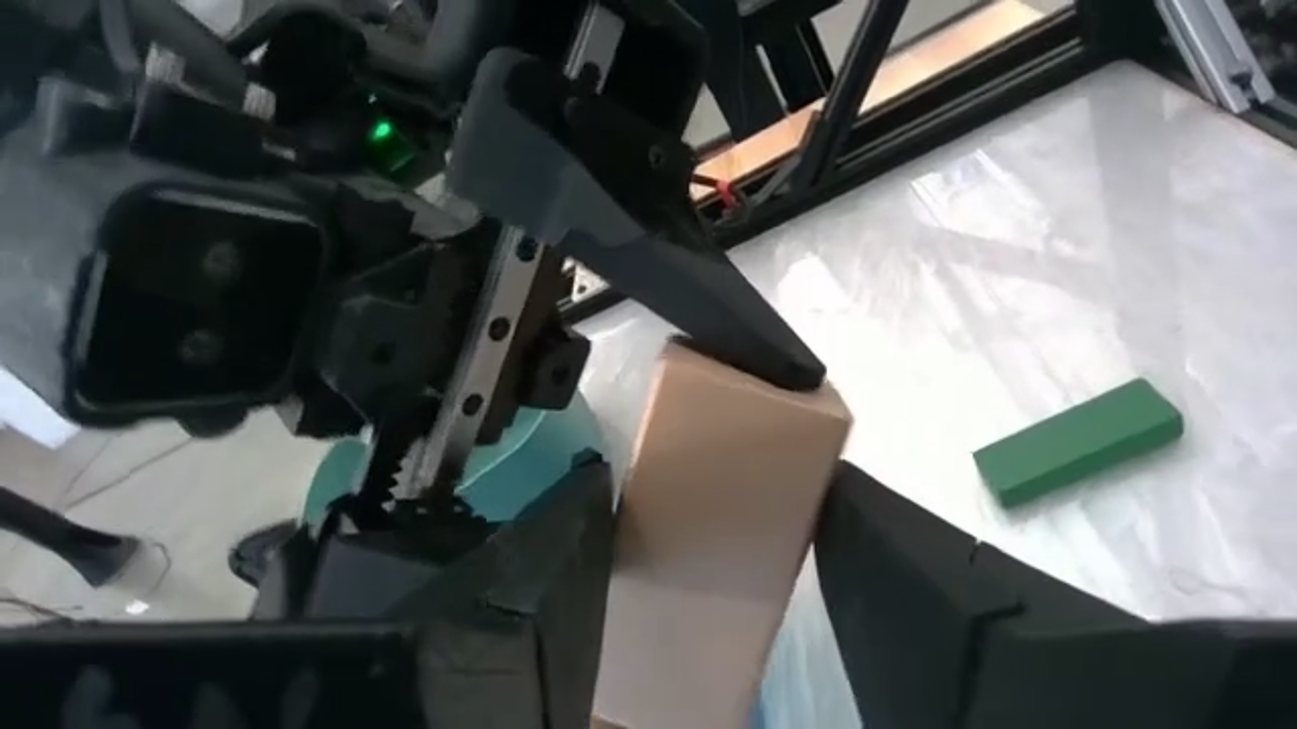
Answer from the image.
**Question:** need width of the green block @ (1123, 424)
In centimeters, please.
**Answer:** 2.7 cm.

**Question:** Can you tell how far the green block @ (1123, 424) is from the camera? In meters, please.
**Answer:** 0.270 m.

